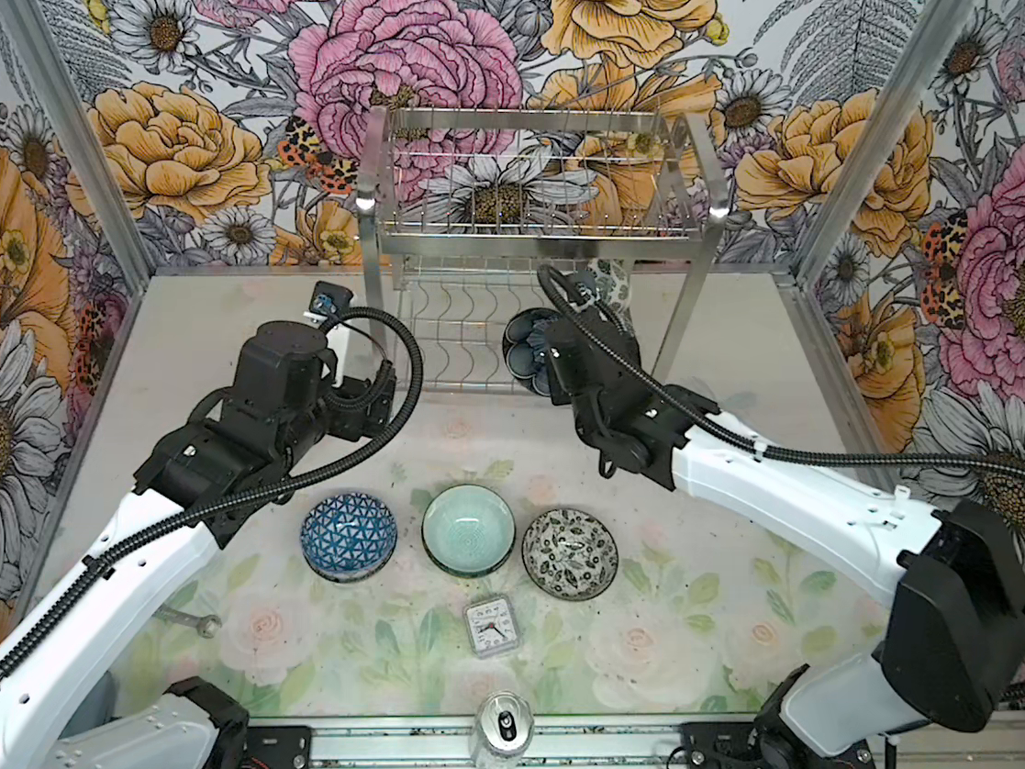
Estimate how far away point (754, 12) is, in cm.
93.3
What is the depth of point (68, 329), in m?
1.03
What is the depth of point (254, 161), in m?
1.09
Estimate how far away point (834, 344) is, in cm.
120.0
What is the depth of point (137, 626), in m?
0.46
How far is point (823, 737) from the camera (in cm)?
62.3
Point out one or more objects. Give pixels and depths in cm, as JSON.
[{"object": "small white square clock", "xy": [493, 628], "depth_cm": 82.6}, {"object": "silver can", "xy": [505, 721], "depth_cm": 65.5}]
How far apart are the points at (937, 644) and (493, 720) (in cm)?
38.2
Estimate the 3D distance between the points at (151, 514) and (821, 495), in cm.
47.1
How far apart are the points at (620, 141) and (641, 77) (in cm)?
10.2
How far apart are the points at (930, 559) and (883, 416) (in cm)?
74.1
